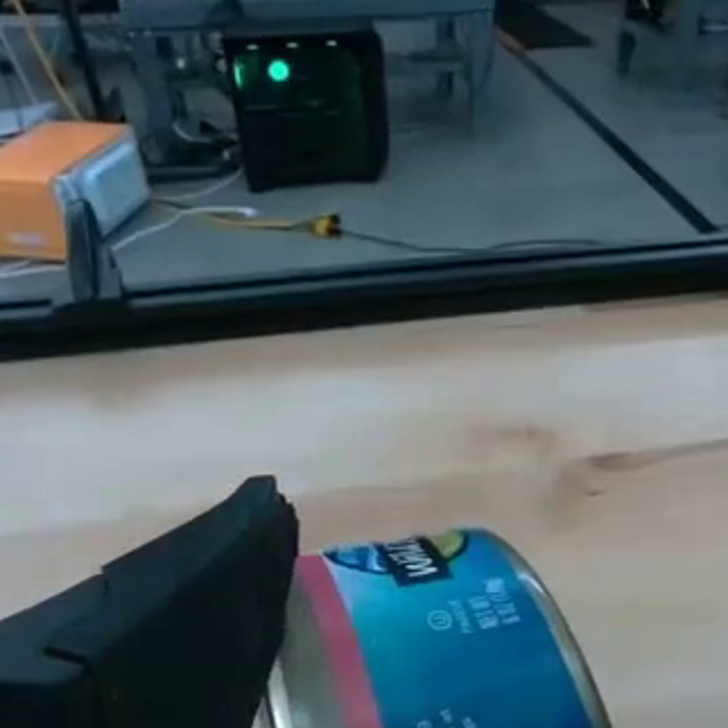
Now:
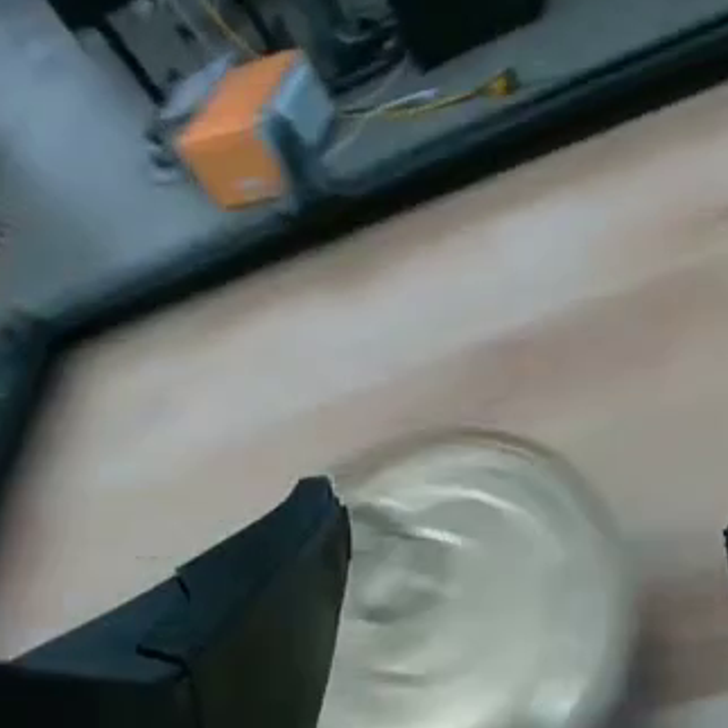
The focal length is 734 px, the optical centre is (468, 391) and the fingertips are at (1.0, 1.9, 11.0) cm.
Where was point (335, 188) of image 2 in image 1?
[122, 294]
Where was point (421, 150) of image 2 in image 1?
[225, 285]
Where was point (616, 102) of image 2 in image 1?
[428, 294]
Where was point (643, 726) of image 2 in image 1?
out of view
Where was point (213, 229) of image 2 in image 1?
out of view
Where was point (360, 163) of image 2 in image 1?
[156, 276]
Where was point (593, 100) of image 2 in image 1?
[409, 284]
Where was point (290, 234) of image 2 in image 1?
[57, 329]
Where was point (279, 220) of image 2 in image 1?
[48, 308]
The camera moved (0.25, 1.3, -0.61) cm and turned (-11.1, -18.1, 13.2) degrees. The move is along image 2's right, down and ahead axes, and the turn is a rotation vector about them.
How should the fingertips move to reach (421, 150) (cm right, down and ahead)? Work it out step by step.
Match in image 1: (225, 285)
Lens distortion: small
With the camera's turn undone = (225, 285) rotated by (11.1, 18.1, -13.2) degrees = (426, 177)
Parallax in y = 177 - 150 = 27 px
Pixels from centre = 177 - 391 = -214 px
Depth = (focal length * move down - pixels from centre * move ahead) / parallax = (734 * 1.3 - (-214) * (-0.61)) / 27 = (954.2 - 130.54) / 27 = 823.66 / 27 = 30.5 cm
Right of the camera = (x - centre x) * depth / focal length = (421 - 468) * 30.5 / 734 = -2.0 cm
Down from the camera = (y - centre y) * depth / focal length = (150 - 391) * 30.5 / 734 = -10.0 cm
From the fingertips = (right, down, depth) - fingertips = (-2.0, -10.0, 30.5) - (1.0, 1.9, 11.0) = (-3.0, -11.9, 19.5) cm
Between the fingers? no
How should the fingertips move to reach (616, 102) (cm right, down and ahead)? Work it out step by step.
Match in image 1: (428, 294)
Lens distortion: small, but the shift is too small to rely on once the turn is undone
Estimated depth: about 29.2 cm
Right of the camera = (x - centre x) * depth / focal length = (616 - 468) * 29.2 / 734 = 5.9 cm
Down from the camera = (y - centre y) * depth / focal length = (102 - 391) * 29.2 / 734 = -11.5 cm
From the fingertips = (right, down, depth) - fingertips = (5.9, -11.5, 29.2) - (1.0, 1.9, 11.0) = (4.9, -13.4, 18.2) cm
Between the fingers? no
